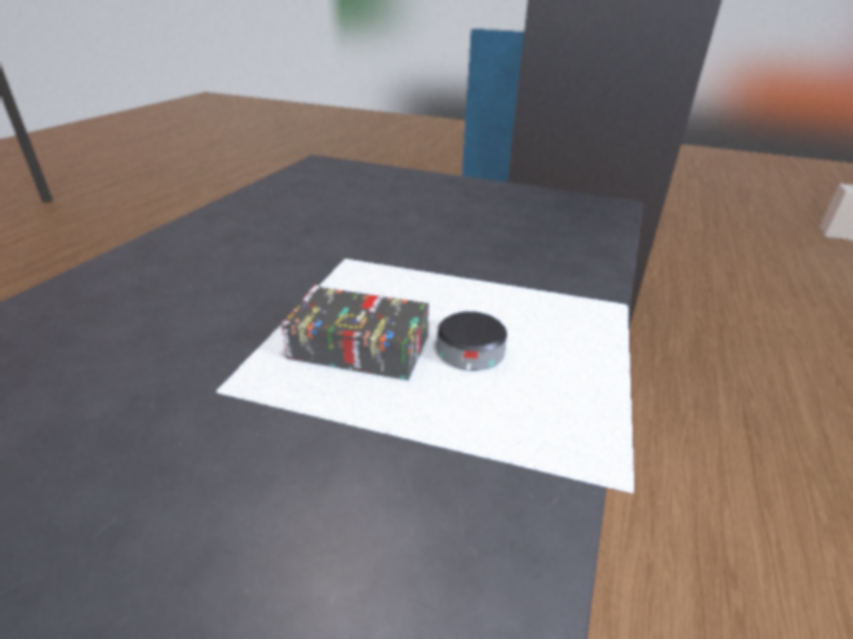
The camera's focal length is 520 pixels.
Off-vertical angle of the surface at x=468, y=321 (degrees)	90
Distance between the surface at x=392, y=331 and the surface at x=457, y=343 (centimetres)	7.5
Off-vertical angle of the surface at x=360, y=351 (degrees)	0
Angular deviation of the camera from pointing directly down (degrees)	57
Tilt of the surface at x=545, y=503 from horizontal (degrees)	0
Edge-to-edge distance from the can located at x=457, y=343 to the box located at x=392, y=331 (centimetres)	1.5
